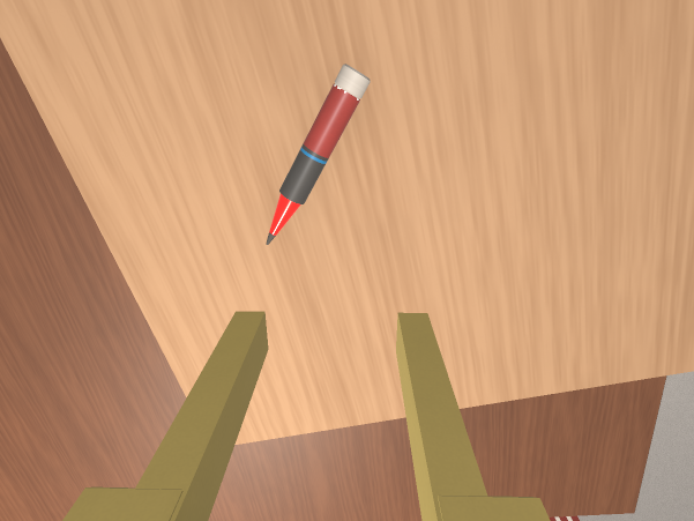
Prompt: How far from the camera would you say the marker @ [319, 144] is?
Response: 8.9in

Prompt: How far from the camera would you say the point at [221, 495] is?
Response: 14.9in

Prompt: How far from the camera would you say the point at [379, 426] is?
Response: 13.3in

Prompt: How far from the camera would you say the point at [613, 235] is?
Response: 10.3in

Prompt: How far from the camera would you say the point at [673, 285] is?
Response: 10.8in

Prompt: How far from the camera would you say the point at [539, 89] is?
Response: 9.0in

